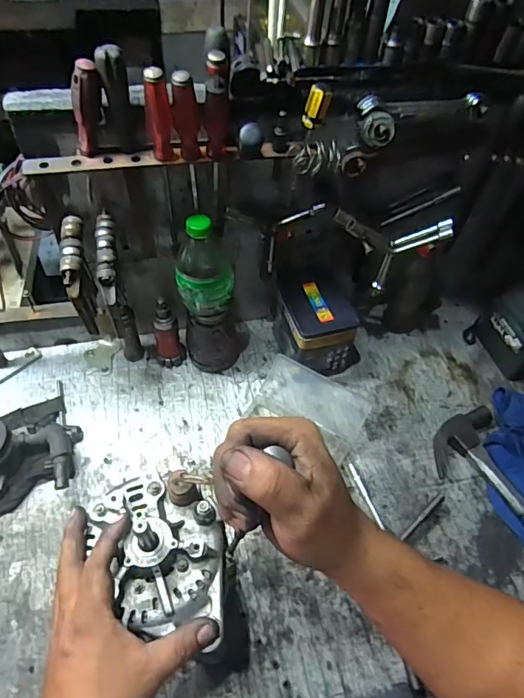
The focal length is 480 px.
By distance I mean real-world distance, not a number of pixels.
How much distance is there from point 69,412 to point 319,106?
548 millimetres

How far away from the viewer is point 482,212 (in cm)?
72.6

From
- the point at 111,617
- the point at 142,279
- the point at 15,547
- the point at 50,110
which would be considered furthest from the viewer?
the point at 142,279

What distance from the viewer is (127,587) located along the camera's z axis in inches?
16.53

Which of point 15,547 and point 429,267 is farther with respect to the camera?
point 429,267

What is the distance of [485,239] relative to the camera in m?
0.765

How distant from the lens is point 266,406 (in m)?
0.744

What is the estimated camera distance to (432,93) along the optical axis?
0.557 meters

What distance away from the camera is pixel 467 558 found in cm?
62.8

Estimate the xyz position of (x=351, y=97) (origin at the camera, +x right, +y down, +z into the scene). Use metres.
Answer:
(0.104, -0.291, 0.552)

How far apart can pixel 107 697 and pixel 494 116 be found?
71.9cm

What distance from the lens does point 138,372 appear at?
0.781m

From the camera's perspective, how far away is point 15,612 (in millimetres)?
569

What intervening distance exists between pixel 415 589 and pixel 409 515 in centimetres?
36.7

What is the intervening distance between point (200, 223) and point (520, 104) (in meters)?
0.412

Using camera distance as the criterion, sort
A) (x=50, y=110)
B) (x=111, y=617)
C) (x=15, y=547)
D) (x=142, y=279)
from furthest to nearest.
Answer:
1. (x=142, y=279)
2. (x=15, y=547)
3. (x=50, y=110)
4. (x=111, y=617)

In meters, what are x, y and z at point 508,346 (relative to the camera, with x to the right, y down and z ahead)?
(0.401, -0.004, 0.780)

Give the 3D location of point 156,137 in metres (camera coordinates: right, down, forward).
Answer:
(-0.112, -0.223, 0.505)

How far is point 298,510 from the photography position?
0.278m

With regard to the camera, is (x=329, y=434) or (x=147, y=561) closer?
(x=147, y=561)

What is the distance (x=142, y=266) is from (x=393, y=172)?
0.376m

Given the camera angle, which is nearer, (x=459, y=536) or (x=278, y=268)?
(x=459, y=536)

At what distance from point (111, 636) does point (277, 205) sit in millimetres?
513
